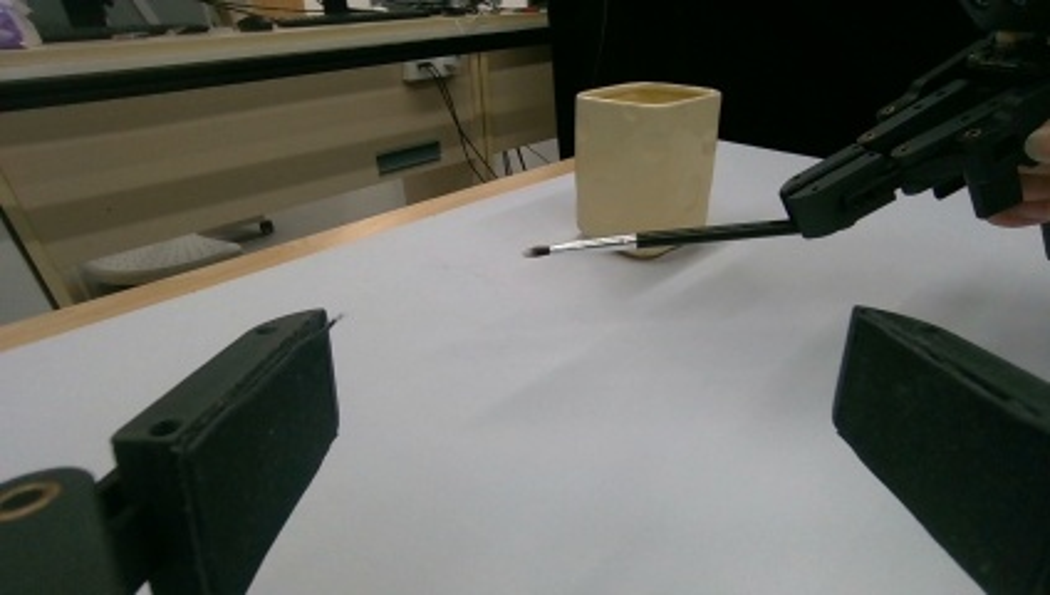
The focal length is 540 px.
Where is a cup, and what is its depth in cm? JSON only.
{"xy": [647, 122], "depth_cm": 33.9}
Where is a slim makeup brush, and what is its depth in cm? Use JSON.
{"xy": [664, 239], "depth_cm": 25.5}
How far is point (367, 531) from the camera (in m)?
0.20
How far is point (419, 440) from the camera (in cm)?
24.6
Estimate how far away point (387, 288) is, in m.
0.38
